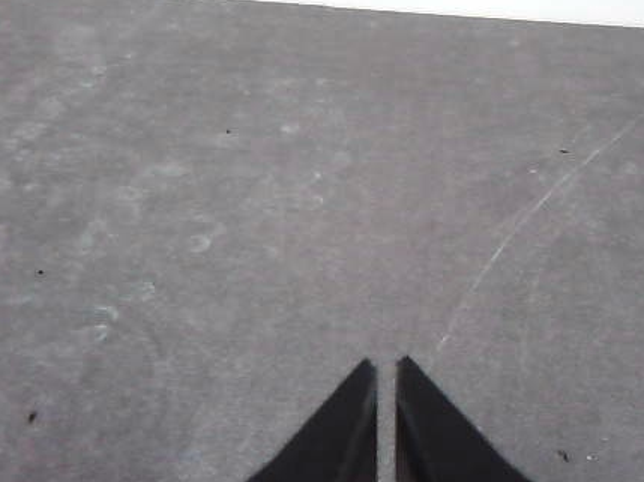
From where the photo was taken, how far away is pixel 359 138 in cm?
45.3

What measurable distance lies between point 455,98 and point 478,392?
29.7 centimetres

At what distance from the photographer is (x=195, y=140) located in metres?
0.442

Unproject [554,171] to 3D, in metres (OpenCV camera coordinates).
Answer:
(0.150, -0.045, 0.425)

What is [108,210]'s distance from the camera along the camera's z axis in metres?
0.373

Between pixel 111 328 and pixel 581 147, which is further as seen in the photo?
pixel 581 147

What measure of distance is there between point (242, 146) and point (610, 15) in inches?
17.52

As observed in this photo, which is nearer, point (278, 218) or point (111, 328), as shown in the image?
point (111, 328)

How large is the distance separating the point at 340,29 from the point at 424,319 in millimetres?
399

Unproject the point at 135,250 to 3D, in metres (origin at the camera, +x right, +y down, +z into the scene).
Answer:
(-0.091, 0.004, 0.345)

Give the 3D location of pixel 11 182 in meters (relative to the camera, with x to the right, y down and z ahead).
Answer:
(-0.171, -0.033, 0.392)

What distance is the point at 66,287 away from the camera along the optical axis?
1.054ft

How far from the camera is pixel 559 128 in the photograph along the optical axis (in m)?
0.478

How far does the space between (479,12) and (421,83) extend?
192 mm

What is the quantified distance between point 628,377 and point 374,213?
0.520 feet

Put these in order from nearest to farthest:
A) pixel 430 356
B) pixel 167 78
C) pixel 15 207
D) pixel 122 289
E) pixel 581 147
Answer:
pixel 430 356 < pixel 122 289 < pixel 15 207 < pixel 581 147 < pixel 167 78

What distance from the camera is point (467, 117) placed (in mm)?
486

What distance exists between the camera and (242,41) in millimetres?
592

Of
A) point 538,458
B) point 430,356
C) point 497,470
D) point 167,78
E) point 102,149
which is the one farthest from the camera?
point 167,78

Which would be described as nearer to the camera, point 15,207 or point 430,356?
point 430,356

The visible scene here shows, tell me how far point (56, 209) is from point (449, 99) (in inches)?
11.37

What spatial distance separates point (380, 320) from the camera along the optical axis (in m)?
0.308

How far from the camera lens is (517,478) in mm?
81
